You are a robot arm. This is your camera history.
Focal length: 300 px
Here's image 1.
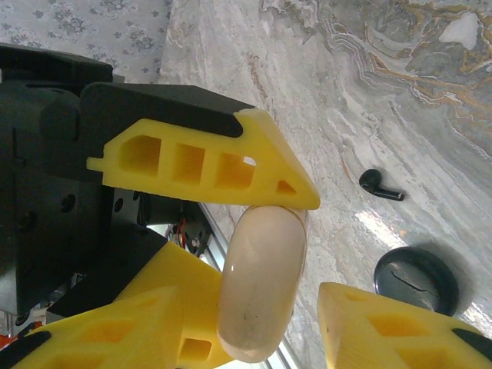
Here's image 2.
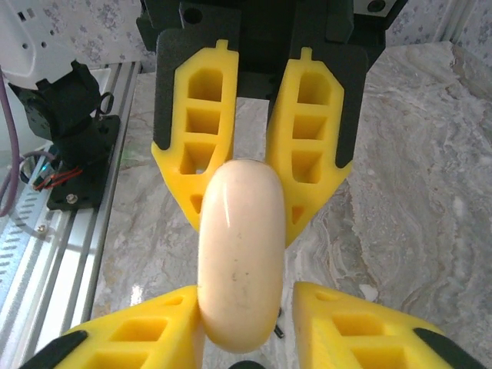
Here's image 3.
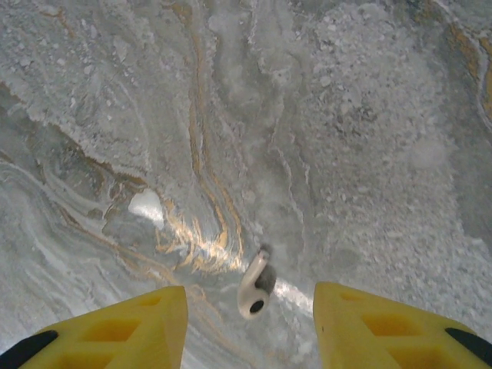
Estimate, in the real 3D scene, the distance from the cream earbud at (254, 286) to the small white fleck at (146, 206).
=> 2.6 inches
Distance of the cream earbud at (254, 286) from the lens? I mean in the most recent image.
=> 5.8 inches
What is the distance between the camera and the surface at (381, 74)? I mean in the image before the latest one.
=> 23.6 inches
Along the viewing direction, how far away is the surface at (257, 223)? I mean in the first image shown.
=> 3.3 inches
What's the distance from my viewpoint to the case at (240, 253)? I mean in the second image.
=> 2.9 inches
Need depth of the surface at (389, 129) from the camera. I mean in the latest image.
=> 4.5 inches
